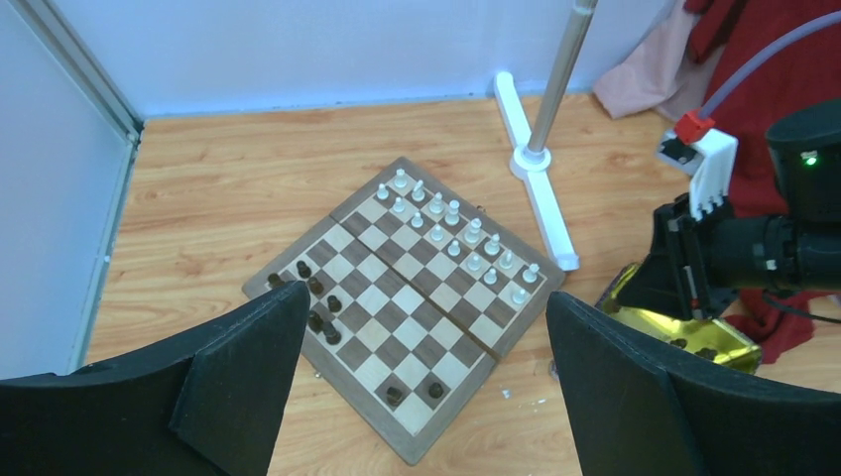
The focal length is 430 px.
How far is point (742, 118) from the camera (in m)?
0.60
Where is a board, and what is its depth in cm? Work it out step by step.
Position in the image: (430, 324)
Edges: (325, 378), (487, 216)
Span in pixels = sqrt((487 - 325)**2 + (378 - 216)**2) = 229 px
Actual span ~ 28.9 cm
Distance from the camera = focal length * actual span / span in pixels = 430 * 28.9 / 229 = 54.3 cm
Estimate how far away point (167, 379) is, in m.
0.07
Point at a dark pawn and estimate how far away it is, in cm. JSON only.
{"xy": [304, 268], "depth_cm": 51.4}
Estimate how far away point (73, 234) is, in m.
0.56
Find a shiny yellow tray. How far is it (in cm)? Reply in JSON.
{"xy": [710, 339], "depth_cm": 50.3}
